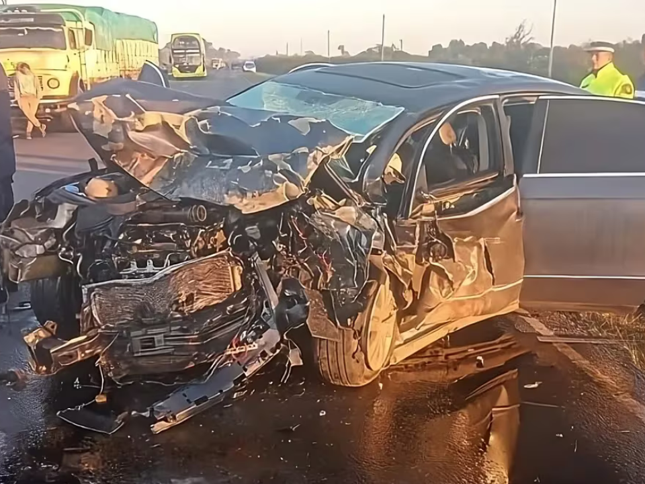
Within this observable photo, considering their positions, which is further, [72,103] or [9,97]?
[9,97]

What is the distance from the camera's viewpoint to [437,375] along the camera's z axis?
3.95 metres

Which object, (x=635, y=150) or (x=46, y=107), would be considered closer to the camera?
(x=635, y=150)

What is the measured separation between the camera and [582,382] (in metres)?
3.91

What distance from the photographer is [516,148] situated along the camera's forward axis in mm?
3899

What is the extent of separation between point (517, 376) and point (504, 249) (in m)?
0.72

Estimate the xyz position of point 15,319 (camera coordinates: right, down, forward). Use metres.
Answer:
(-1.99, 0.50, 4.83)

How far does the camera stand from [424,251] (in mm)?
3560

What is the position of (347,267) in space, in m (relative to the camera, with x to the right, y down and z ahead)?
(0.12, 0.12, 3.35)

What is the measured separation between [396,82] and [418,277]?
3.92 ft

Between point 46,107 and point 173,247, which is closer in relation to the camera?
point 173,247

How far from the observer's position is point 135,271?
339 centimetres

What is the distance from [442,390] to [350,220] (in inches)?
43.4

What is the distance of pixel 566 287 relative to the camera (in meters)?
4.02

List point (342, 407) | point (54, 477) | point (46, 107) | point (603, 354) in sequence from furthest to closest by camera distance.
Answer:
point (46, 107)
point (603, 354)
point (342, 407)
point (54, 477)

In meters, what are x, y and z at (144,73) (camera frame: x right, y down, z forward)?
(-1.28, -1.22, 5.32)

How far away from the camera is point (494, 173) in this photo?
3.85 metres

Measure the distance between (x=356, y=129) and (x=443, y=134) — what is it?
45cm

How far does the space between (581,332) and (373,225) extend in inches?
81.7

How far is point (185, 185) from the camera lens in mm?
3328

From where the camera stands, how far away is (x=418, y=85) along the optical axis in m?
3.96

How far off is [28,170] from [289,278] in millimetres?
5260

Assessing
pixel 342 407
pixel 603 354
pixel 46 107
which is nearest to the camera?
pixel 342 407
